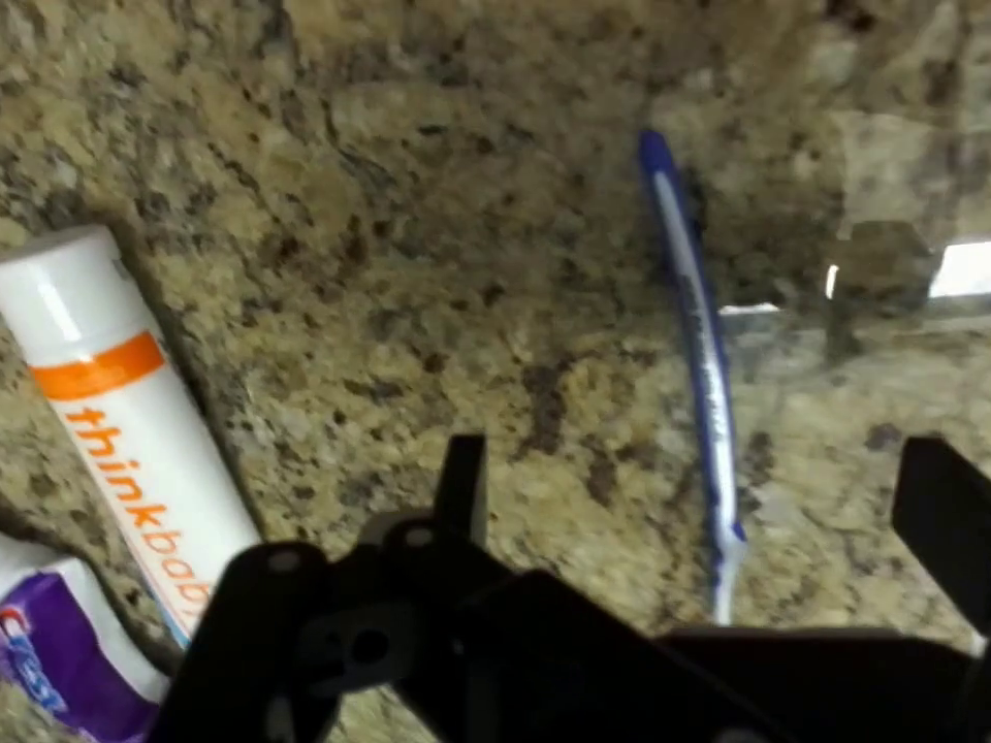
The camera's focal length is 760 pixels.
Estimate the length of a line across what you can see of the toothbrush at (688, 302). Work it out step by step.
Real size ≈ 12.8 cm
Endpoints: (662, 136), (734, 583)
Apparent size = √((734 − 662)² + (583 − 136)²) = 453 px
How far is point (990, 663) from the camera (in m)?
0.08
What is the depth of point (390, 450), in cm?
23.8
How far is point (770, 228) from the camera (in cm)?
19.1
